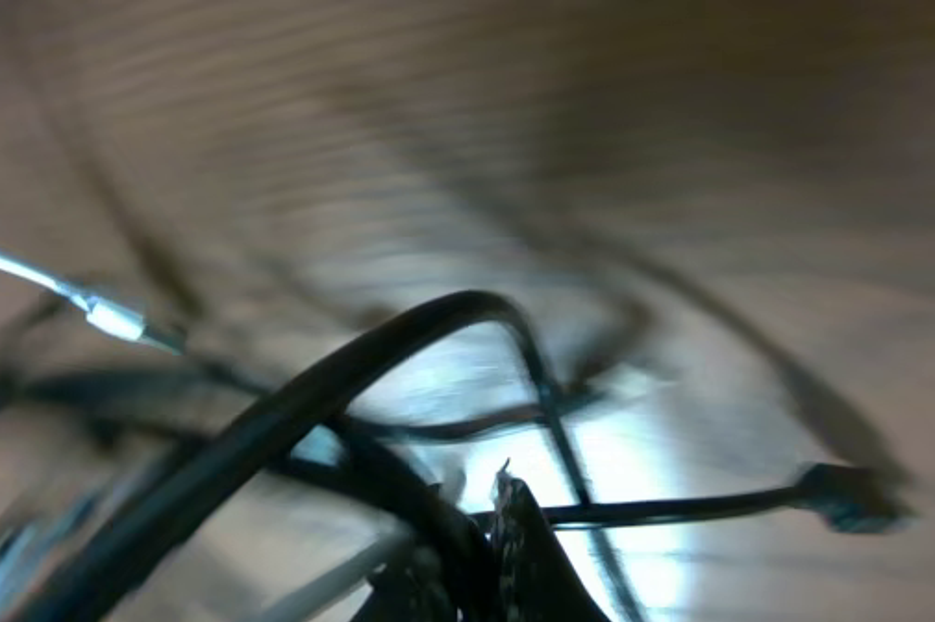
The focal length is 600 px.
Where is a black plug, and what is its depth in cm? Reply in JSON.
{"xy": [845, 493], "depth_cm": 15.1}
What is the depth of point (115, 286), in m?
0.18
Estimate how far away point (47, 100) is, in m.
0.16
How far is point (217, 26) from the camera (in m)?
0.15
